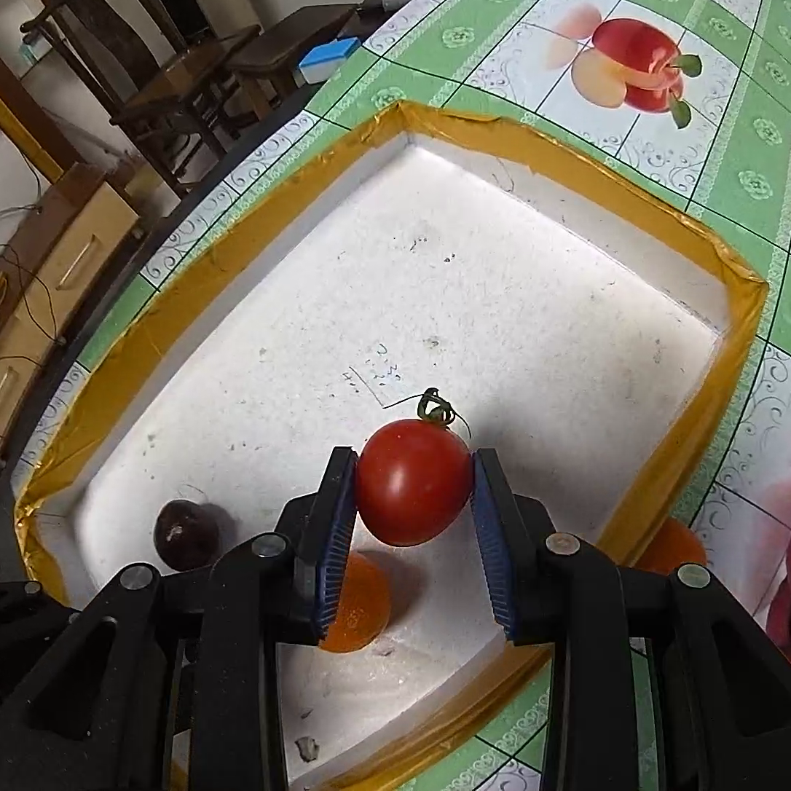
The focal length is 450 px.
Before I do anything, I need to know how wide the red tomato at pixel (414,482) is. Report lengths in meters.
0.033 meters

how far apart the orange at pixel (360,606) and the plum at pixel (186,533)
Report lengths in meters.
0.076 meters

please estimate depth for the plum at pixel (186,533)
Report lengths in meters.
0.146 meters

